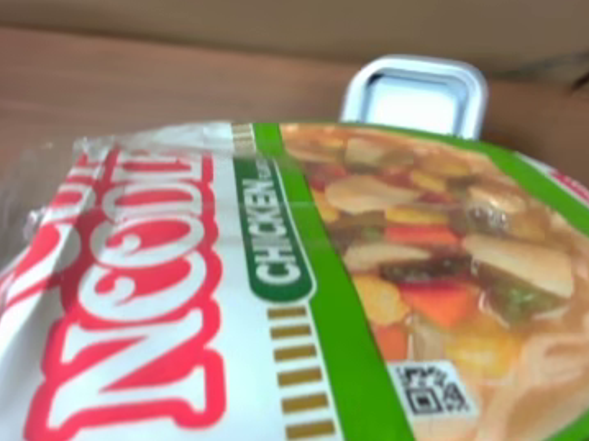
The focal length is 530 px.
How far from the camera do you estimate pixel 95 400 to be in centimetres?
6.7

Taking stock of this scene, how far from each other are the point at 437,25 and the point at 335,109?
0.111 m

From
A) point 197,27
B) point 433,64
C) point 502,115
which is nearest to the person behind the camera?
point 433,64

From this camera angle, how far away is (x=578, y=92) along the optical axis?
0.412 meters

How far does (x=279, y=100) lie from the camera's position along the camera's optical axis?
48.4 centimetres

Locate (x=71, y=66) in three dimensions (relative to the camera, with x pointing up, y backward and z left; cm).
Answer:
(16.7, -57.1, 24.0)

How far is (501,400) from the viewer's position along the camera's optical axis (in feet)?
0.227

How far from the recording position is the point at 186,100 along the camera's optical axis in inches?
20.23

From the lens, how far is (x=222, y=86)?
508 mm

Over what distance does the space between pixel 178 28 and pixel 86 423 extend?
1.674 ft

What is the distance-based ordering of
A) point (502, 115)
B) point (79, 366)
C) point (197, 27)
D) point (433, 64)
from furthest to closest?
point (197, 27)
point (502, 115)
point (433, 64)
point (79, 366)

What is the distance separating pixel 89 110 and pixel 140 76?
63mm

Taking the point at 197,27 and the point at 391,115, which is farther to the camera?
the point at 197,27

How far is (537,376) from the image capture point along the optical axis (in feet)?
0.240

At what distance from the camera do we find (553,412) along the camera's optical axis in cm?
6.8

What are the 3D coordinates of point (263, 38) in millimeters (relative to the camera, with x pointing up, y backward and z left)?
(169, -490, 29)

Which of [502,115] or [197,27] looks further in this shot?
[197,27]

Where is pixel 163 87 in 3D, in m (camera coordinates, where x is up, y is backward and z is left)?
(0.132, -0.527, 0.130)

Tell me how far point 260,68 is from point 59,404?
0.468m

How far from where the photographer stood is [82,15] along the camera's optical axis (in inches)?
21.55

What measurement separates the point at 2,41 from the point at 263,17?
0.349 m

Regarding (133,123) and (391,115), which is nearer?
(391,115)
